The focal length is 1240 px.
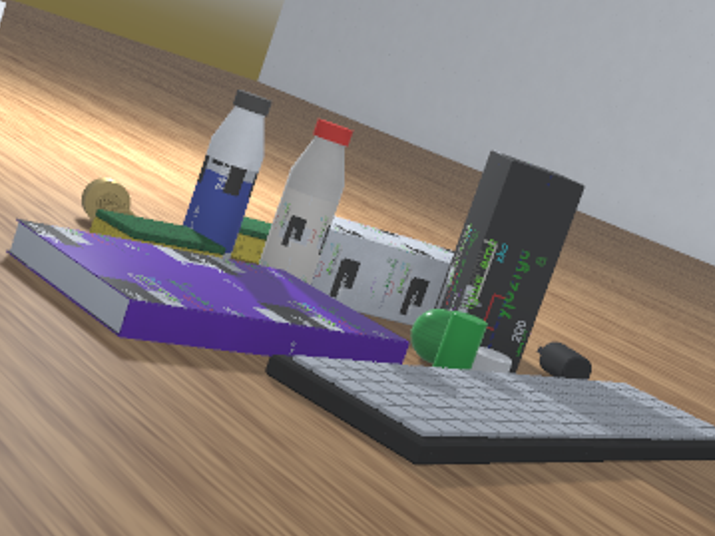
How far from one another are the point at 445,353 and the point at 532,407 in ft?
0.303

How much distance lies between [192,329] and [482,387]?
0.694 ft

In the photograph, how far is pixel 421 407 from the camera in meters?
0.739

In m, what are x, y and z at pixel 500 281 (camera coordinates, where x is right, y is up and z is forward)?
(0.115, -0.011, 0.988)

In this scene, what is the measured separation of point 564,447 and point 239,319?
8.72 inches

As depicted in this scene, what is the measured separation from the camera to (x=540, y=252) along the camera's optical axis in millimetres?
985

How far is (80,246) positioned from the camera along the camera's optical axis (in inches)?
32.66

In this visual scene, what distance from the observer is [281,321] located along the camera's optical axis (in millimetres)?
810

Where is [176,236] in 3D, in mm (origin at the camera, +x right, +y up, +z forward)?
(-138, 24, 962)

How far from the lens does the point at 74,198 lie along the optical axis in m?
1.142

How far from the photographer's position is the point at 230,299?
32.37 inches

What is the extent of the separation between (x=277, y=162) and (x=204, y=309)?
1.450 meters

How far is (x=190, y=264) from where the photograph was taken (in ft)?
2.939

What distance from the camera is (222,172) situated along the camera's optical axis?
102.1cm

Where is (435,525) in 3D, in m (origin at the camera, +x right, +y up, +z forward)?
(0.037, -0.123, 0.594)

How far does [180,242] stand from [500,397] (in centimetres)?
27.9

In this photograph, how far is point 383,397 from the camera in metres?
0.735

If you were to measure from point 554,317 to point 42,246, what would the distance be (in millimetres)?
776
